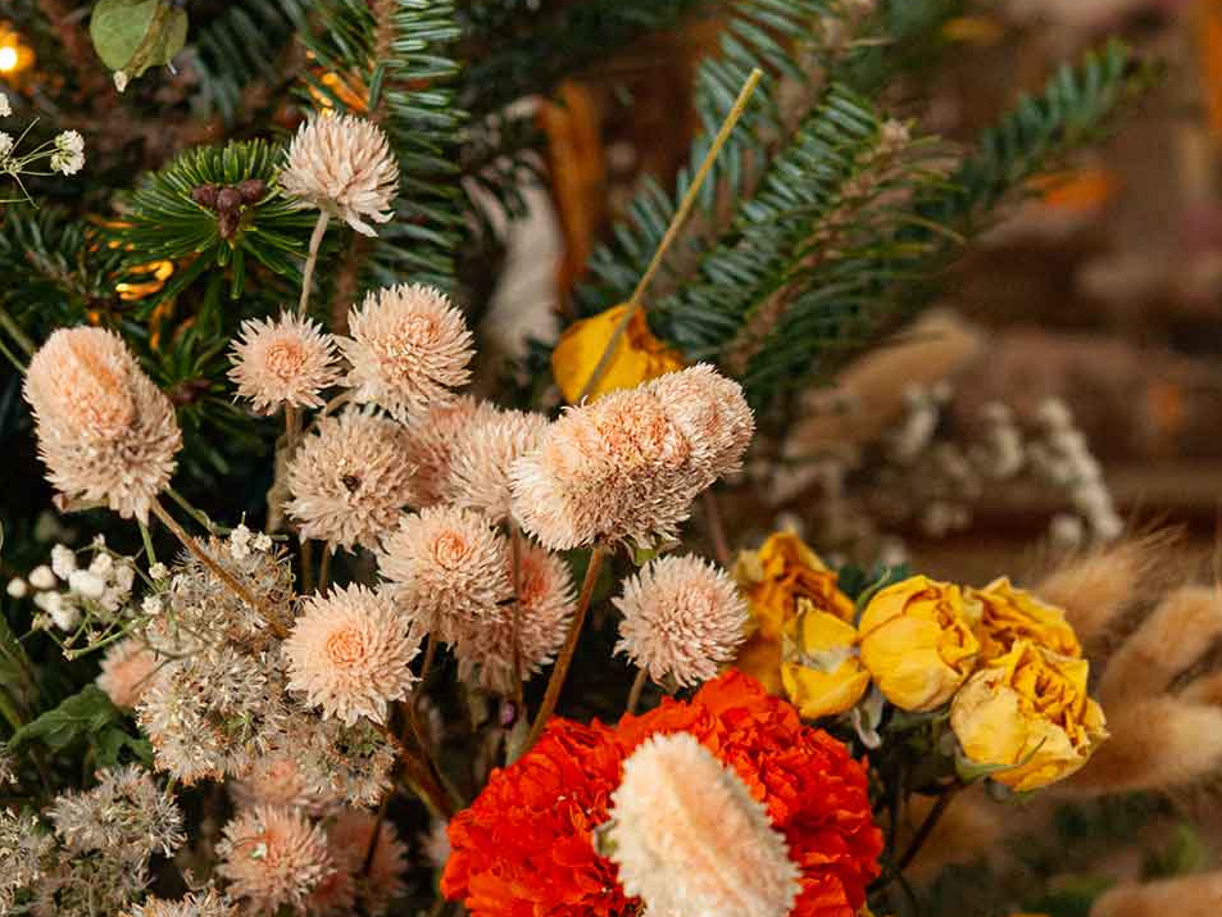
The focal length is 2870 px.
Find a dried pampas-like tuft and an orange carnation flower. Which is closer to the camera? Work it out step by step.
Dried pampas-like tuft: pixel (1217, 915), depth ~ 54.6 cm
Orange carnation flower: pixel (582, 889), depth ~ 42.6 cm
Depths: 42.6 < 54.6
Closer: orange carnation flower
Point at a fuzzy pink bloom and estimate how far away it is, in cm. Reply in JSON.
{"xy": [700, 866], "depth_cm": 38.3}
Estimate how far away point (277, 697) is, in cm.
44.7
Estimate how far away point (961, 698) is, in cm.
46.6
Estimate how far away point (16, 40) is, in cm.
52.1
